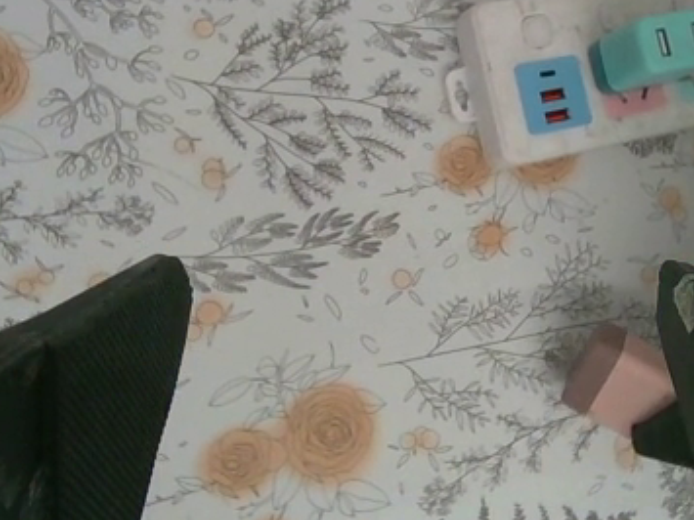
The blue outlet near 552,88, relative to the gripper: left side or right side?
right
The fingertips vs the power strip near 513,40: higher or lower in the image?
lower
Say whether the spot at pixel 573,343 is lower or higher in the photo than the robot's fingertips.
lower
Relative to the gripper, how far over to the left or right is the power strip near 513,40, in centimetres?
right: 4.3 cm
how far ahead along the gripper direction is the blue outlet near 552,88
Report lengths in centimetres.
about 18.5 cm
